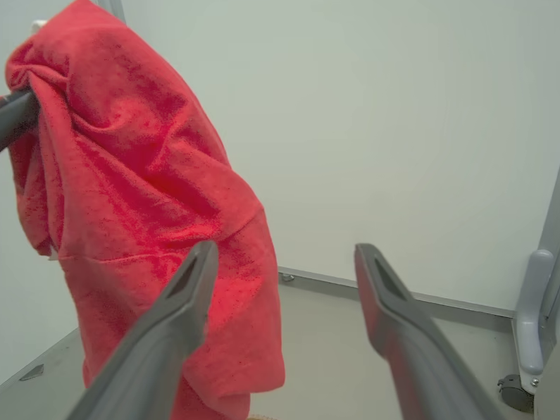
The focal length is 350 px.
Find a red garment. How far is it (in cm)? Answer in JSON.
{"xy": [129, 188], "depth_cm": 15.2}
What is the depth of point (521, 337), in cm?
67.6
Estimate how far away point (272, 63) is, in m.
0.740
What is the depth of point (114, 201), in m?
0.151
